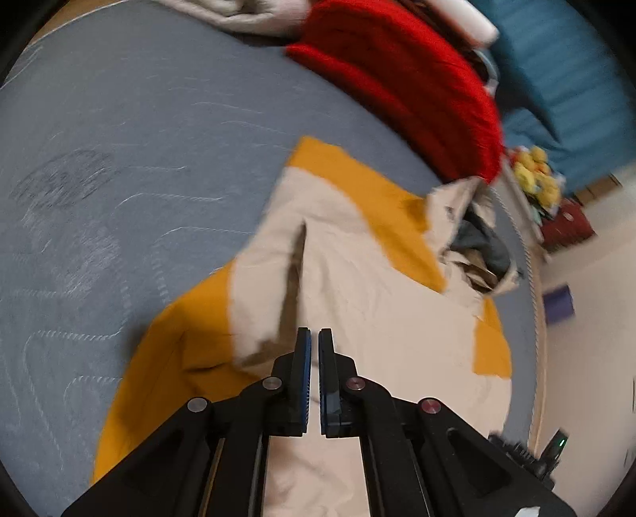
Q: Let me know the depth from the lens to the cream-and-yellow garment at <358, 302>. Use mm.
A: approximately 218 millimetres
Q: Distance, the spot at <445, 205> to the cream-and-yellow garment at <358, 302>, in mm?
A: approximately 258 millimetres
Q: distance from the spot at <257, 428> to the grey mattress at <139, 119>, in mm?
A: approximately 305 millimetres
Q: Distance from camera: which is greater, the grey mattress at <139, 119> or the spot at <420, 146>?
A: the spot at <420, 146>
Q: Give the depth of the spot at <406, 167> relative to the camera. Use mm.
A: approximately 441 millimetres
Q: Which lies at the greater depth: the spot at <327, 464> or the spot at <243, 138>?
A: the spot at <243, 138>
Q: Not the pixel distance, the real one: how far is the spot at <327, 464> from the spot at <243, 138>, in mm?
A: approximately 344 millimetres
